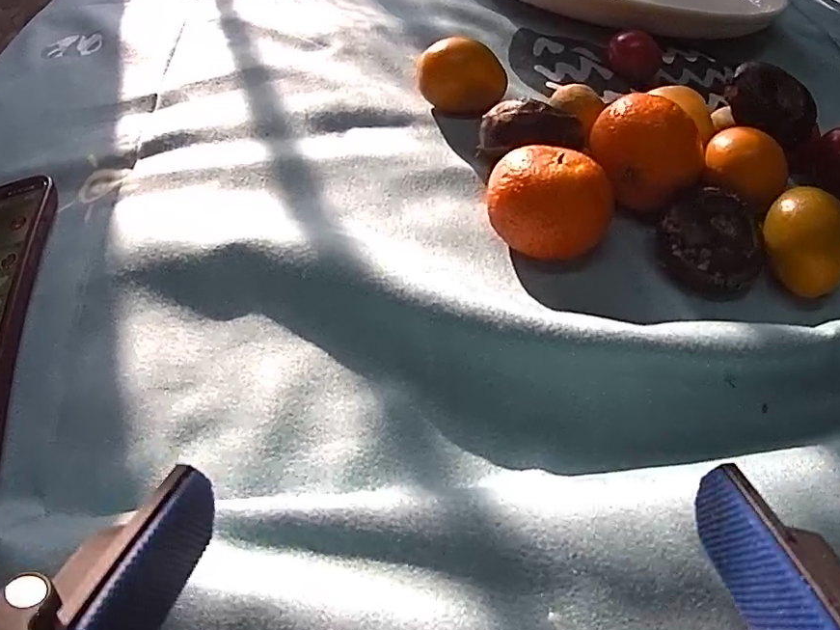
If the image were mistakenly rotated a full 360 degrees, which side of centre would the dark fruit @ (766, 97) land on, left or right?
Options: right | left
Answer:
right
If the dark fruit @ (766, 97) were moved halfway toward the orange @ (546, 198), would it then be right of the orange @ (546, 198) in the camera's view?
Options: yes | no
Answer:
yes
